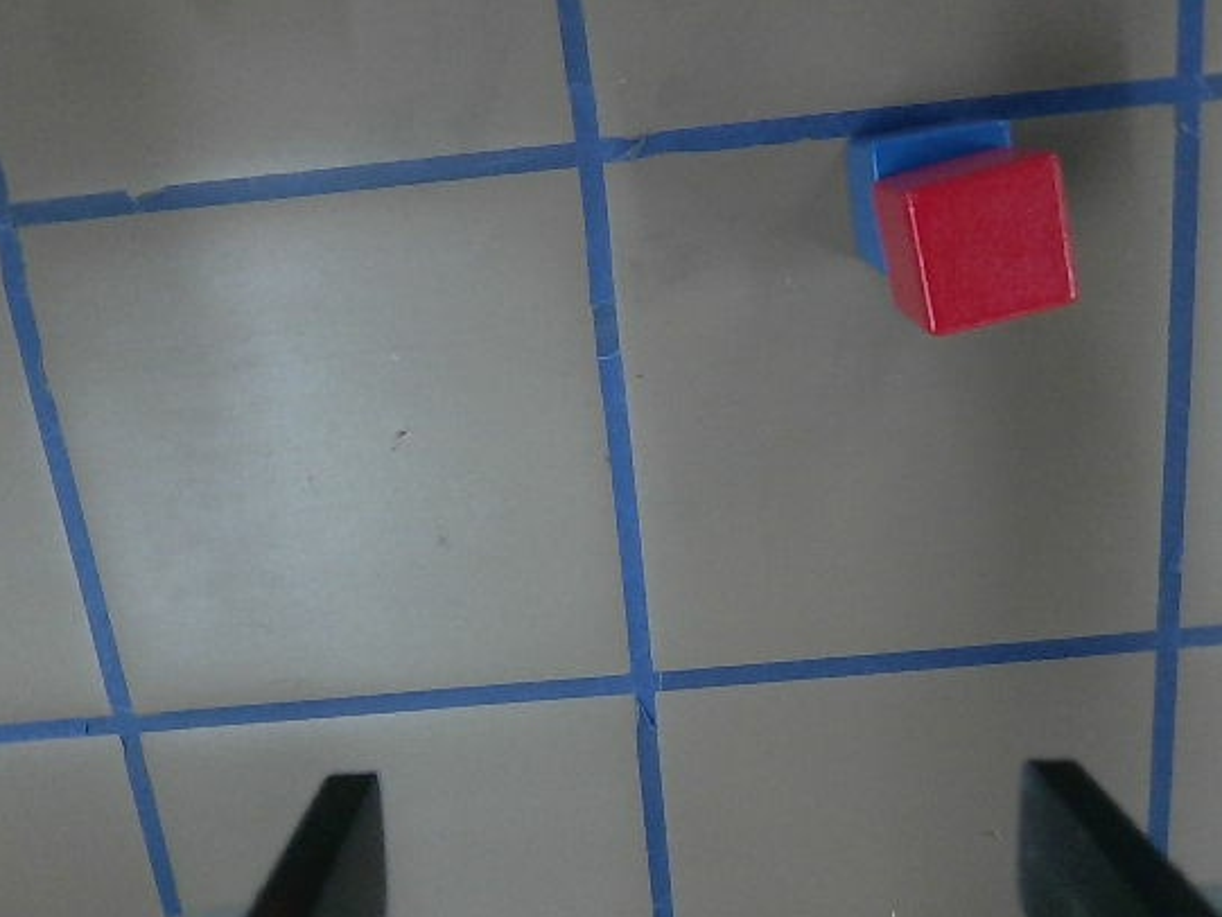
Width-wise, the red block at x=976, y=224 comes in at 6 centimetres.
